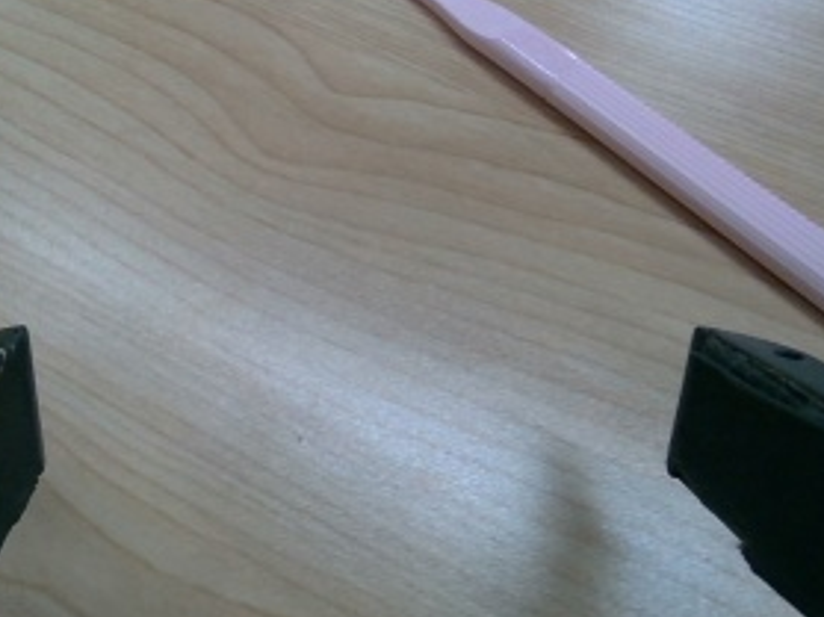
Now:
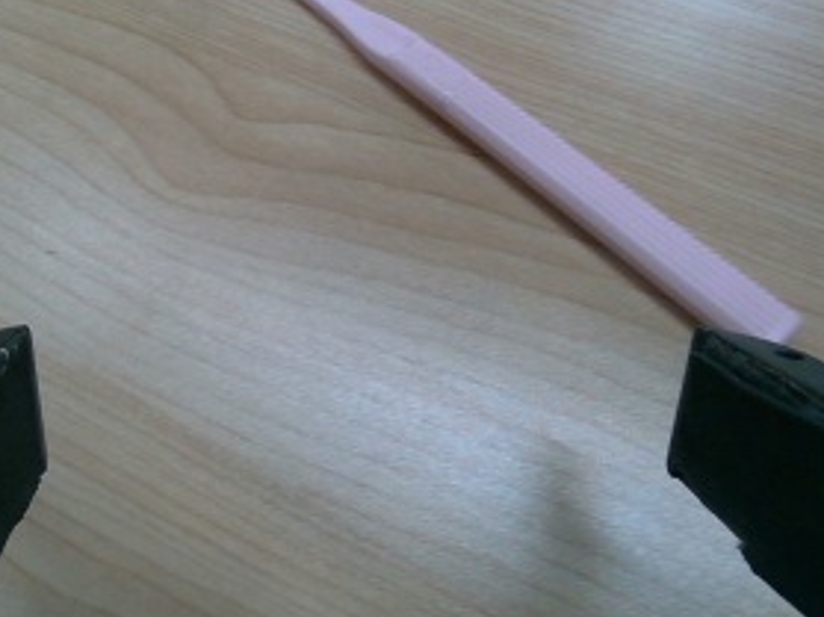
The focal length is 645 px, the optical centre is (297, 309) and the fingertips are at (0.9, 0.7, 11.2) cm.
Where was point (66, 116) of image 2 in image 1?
[151, 81]
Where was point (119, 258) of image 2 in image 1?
[209, 223]
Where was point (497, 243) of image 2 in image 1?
[608, 226]
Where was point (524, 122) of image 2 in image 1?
[634, 107]
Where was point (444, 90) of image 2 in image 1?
[551, 73]
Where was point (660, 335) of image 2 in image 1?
[779, 323]
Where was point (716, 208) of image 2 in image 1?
out of view
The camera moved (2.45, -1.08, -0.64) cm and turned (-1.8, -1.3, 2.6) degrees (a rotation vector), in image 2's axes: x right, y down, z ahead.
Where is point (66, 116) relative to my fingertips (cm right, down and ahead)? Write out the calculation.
Match in image 1: (151, 81)
Lens distortion: small
With the camera's turn undone = (151, 81) rotated by (1.8, 1.3, -2.6) degrees = (154, 66)
Disparity in x = 154 - 66 = 88 px
Pixels from centre = 154 - 297 = -143 px
Depth = (focal length * move right - pixels from centre * move ahead) / disparity = (645 * 2.45 - (-143) * (-0.64)) / 88 = (1580.25 - 91.52) / 88 = 1488.73 / 88 = 16.9 cm
Right of the camera = (x - centre x) * depth / focal length = (66 - 297) * 16.9 / 645 = -6.1 cm
Down from the camera = (y - centre y) * depth / focal length = (116 - 309) * 16.9 / 645 = -5.1 cm
Offset = (right, down, depth) - fingertips = (-6.1, -5.1, 16.9) - (0.9, 0.7, 11.2) = (-7.0, -5.8, 5.7) cm
If I closed now, would that point be between the fingertips? no
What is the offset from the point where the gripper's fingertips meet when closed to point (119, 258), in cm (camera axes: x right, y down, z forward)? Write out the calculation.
Match in image 1: (209, 223)
Lens distortion: small
With the camera's turn undone = (209, 223) rotated by (1.8, 1.3, -2.6) degrees = (219, 206)
Disparity in x = 219 - 119 = 100 px
Pixels from centre = 219 - 297 = -78 px
Depth = (focal length * move right - pixels from centre * move ahead) / disparity = (645 * 2.45 - (-78) * (-0.64)) / 100 = (1580.25 - 49.92) / 100 = 1530.33 / 100 = 15.3 cm
Right of the camera = (x - centre x) * depth / focal length = (119 - 297) * 15.3 / 645 = -4.2 cm
Down from the camera = (y - centre y) * depth / focal length = (258 - 309) * 15.3 / 645 = -1.2 cm
Offset = (right, down, depth) - fingertips = (-4.2, -1.2, 15.3) - (0.9, 0.7, 11.2) = (-5.1, -1.9, 4.1) cm
If I closed now, would that point be between the fingertips? no
